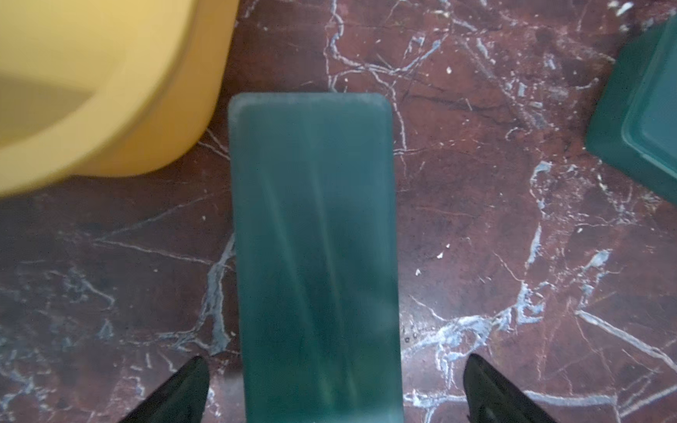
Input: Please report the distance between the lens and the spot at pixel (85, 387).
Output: The estimated depth of the spot at pixel (85, 387) from the camera is 11.8 centimeters.
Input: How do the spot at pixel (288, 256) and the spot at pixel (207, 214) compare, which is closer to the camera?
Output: For the spot at pixel (288, 256) versus the spot at pixel (207, 214), closer to the camera is the spot at pixel (288, 256).
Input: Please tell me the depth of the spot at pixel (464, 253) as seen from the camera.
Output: From where the picture was taken, the spot at pixel (464, 253) is about 14.5 centimeters away.
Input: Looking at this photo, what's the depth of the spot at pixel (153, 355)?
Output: The distance from the camera to the spot at pixel (153, 355) is 12.2 centimeters.
